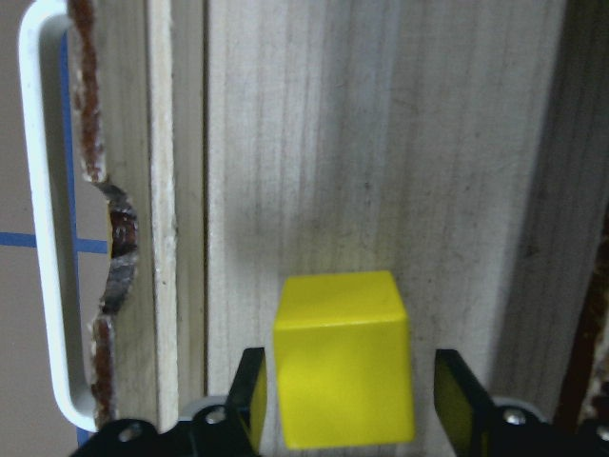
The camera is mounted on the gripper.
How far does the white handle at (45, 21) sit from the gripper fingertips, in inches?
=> 5.7
